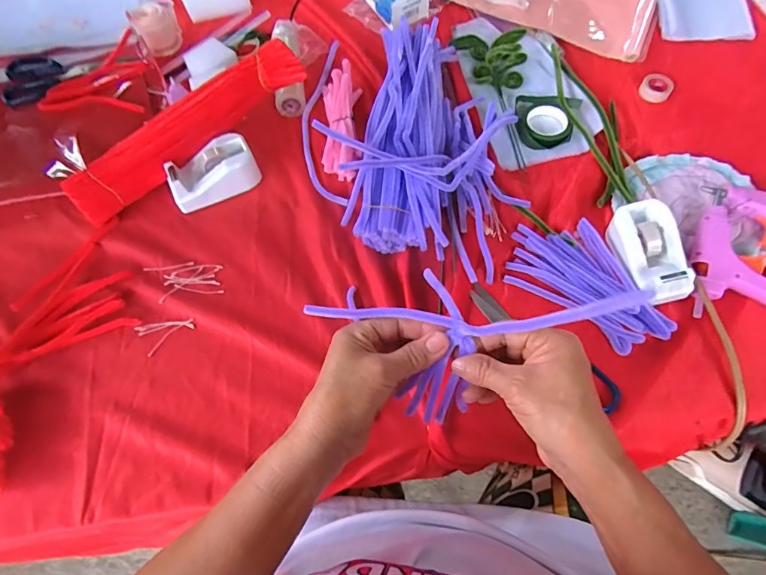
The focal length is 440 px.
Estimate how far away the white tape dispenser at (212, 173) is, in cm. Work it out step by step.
Opposite edges: (170, 190), (253, 155)
Physical size: about 10.4 cm
Size in pixels = sqrt((253 - 170)^2 + (190 - 155)^2) = 90 px
Depth = focal length * physical size / size in pixels = 440 * 10.4 / 90 = 50.8 cm
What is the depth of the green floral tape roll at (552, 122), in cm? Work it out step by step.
Opposite edges: (515, 103), (582, 103)
Physical size: about 8.0 cm
Size in pixels = 582 - 515 = 67 px
Depth = focal length * physical size / size in pixels = 440 * 8.0 / 67 = 52.5 cm
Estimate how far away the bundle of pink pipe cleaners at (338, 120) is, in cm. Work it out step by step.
Opposite edges: (344, 58), (341, 181)
Physical size: about 15.0 cm
Size in pixels = sqrt((344 - 341)^2 + (181 - 58)^2) = 123 px
Depth = focal length * physical size / size in pixels = 440 * 15.0 / 123 = 53.7 cm
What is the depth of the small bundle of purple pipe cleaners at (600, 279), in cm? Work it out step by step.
Opposite edges: (514, 231), (674, 332)
Physical size: about 19.5 cm
Size in pixels = sqrt((674 - 514)^2 + (332 - 231)^2) = 189 px
Depth = focal length * physical size / size in pixels = 440 * 19.5 / 189 = 45.4 cm
